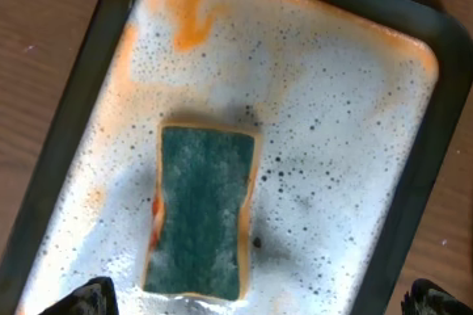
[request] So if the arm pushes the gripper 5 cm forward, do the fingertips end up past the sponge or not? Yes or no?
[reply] no
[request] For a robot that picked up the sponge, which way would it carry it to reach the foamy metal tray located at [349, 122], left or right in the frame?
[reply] right
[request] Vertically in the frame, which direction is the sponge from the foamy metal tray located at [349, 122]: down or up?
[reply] down
